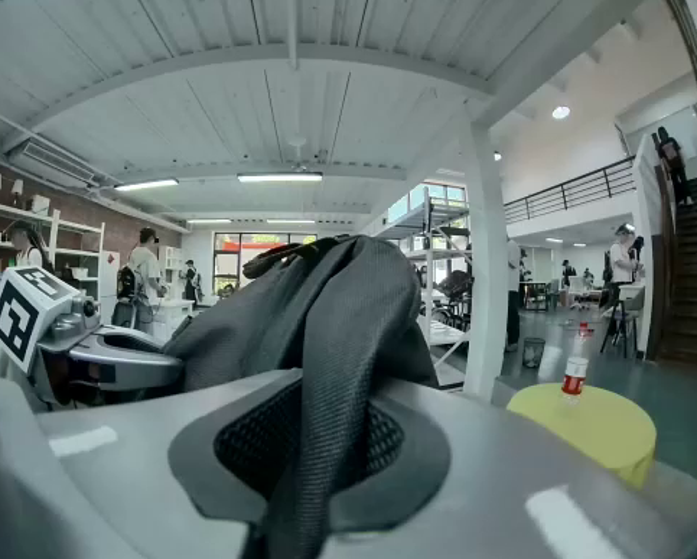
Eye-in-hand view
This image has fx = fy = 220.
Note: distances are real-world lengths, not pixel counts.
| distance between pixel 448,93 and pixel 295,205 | 139.0 in |
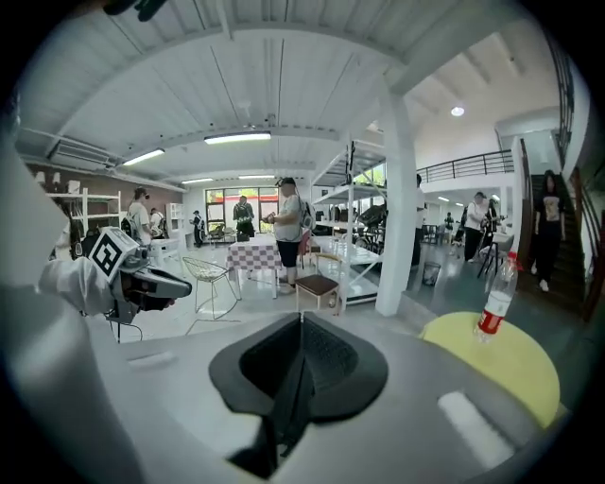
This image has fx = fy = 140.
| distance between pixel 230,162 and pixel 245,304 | 153.1 in |
